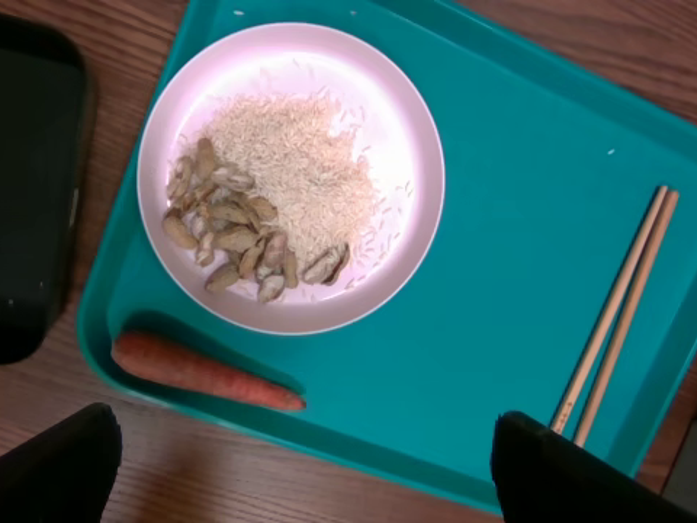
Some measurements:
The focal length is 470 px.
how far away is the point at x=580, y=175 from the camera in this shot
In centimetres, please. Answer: 34.2 centimetres
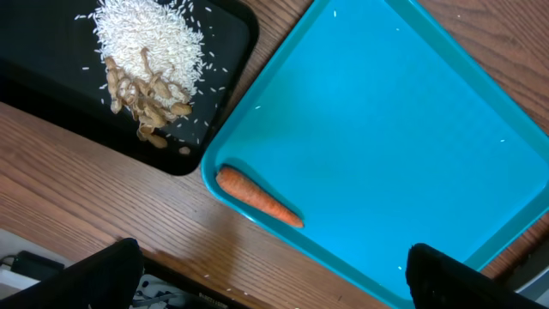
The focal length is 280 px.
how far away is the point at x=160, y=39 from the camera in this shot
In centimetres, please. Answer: 28.6 centimetres
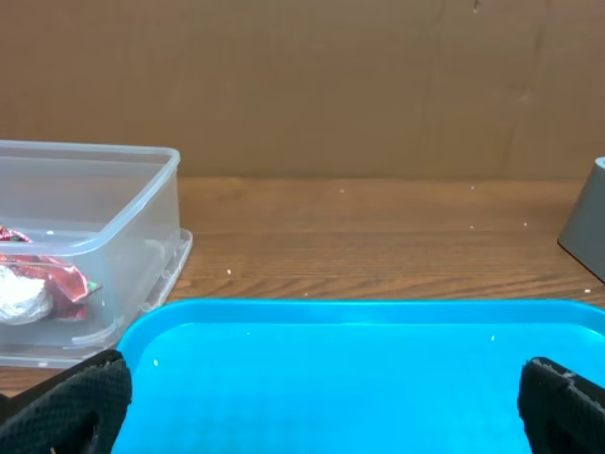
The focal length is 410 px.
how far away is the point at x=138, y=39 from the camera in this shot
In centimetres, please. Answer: 52.7 centimetres
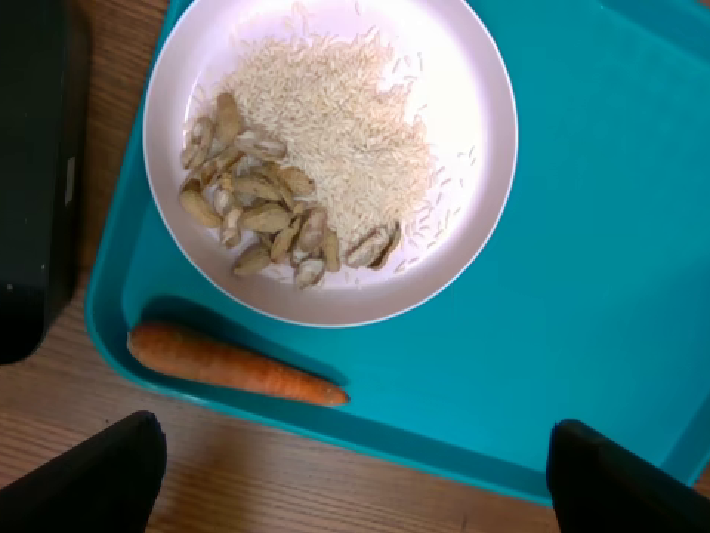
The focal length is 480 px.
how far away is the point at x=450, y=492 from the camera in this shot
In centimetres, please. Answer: 33.4 centimetres
